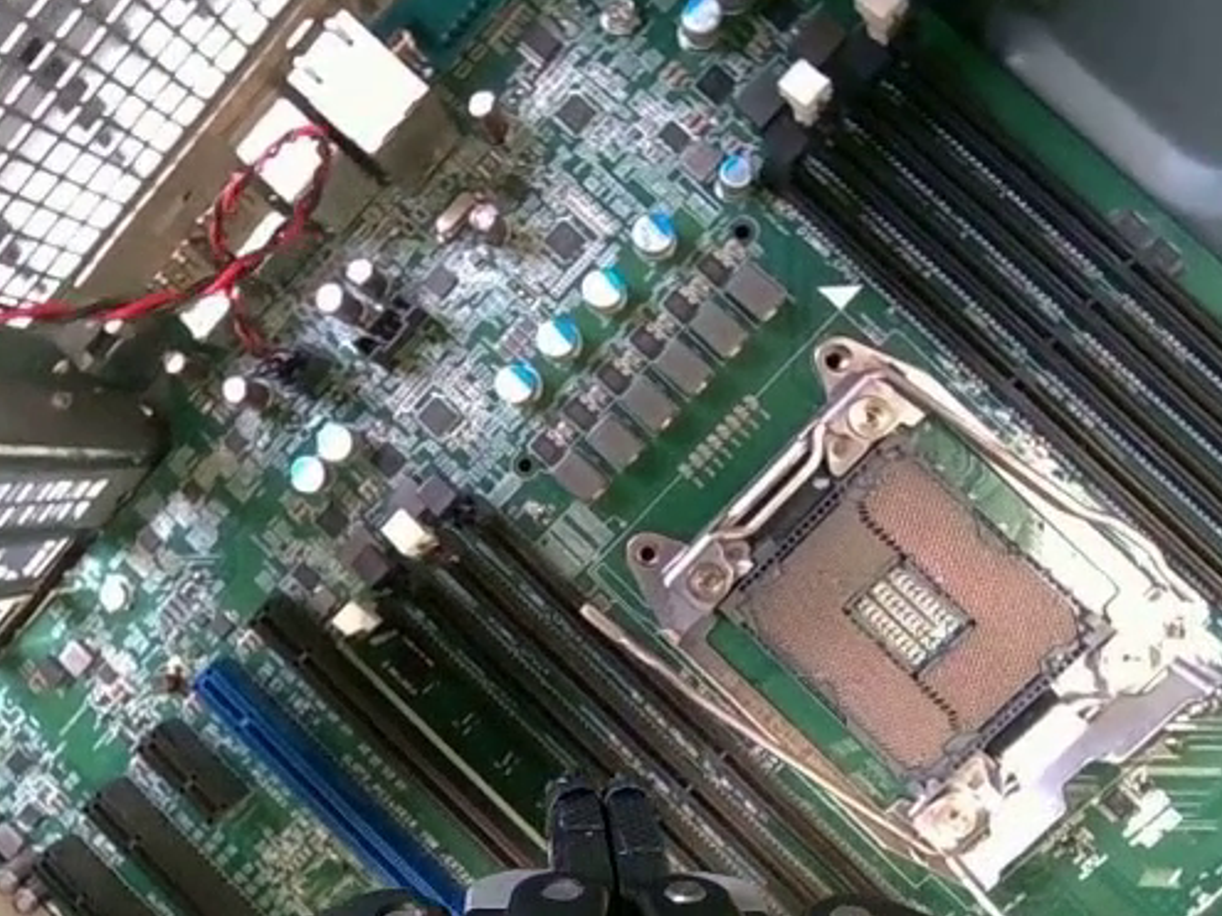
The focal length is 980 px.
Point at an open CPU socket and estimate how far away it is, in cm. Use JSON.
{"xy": [912, 591], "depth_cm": 20.0}
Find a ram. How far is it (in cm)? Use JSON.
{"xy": [443, 692], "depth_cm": 21.0}
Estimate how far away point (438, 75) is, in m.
0.209
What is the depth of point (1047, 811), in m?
0.185
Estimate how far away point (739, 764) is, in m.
0.204
